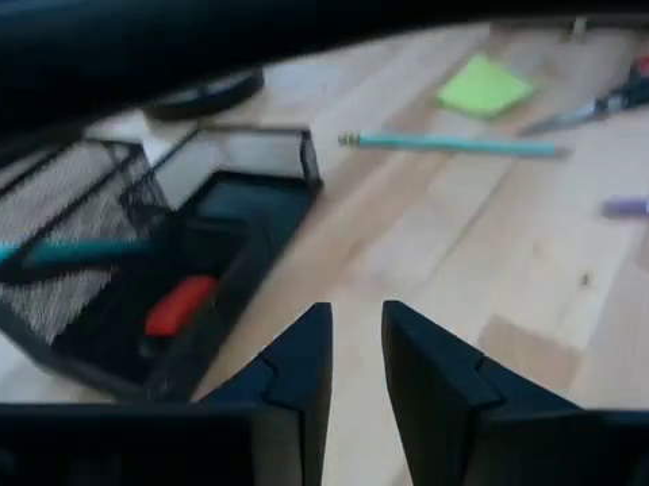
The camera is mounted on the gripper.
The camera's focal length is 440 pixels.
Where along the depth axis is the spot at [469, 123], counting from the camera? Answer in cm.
39.6 centimetres
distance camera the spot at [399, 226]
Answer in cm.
31.0 centimetres
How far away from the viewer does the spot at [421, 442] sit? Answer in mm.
77 millimetres
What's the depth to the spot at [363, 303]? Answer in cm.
26.5 centimetres
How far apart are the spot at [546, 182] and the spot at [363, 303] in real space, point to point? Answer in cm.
17.1 centimetres
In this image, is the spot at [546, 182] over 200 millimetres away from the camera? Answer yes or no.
yes
